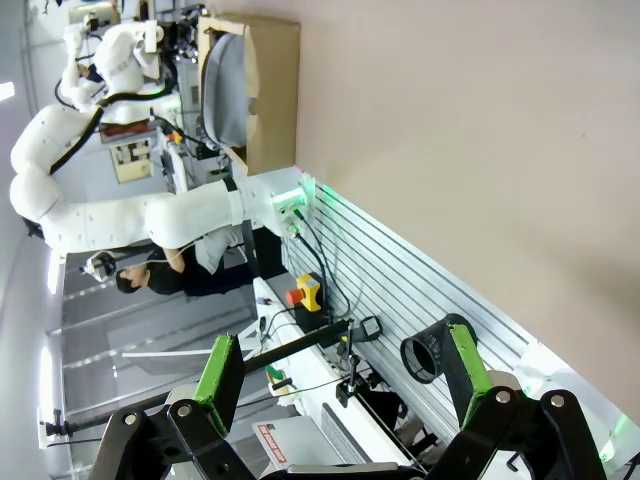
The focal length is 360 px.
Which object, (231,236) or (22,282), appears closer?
(231,236)

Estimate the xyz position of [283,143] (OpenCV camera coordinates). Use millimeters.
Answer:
(-58, -168, 566)

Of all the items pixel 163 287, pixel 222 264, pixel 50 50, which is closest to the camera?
pixel 163 287

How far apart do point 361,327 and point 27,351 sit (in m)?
3.730

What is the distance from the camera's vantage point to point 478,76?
25.9cm

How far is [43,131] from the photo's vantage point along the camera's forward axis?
0.632 meters

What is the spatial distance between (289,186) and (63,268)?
17.842 feet

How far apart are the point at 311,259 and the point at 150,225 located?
0.439 metres

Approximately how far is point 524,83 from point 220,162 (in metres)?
2.528

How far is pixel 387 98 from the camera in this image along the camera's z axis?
1.197 ft

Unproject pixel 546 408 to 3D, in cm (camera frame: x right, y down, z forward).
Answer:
(7.1, 5.0, 9.0)

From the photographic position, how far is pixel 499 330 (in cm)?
49.2

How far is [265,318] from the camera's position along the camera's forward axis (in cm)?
116.8

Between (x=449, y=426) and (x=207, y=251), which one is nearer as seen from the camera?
(x=449, y=426)

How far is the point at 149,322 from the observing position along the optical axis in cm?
407.1

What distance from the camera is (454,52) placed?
0.270 meters

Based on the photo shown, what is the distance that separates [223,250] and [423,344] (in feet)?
8.367

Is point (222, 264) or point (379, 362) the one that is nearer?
point (379, 362)

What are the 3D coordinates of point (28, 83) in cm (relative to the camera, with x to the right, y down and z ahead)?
(-459.3, -259.6, 395.9)

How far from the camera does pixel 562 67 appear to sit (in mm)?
193

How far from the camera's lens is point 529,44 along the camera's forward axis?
0.207 m

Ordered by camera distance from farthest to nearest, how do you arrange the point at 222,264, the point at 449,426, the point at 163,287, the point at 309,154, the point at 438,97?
the point at 222,264
the point at 163,287
the point at 449,426
the point at 309,154
the point at 438,97

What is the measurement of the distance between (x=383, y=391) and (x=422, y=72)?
2.434 feet
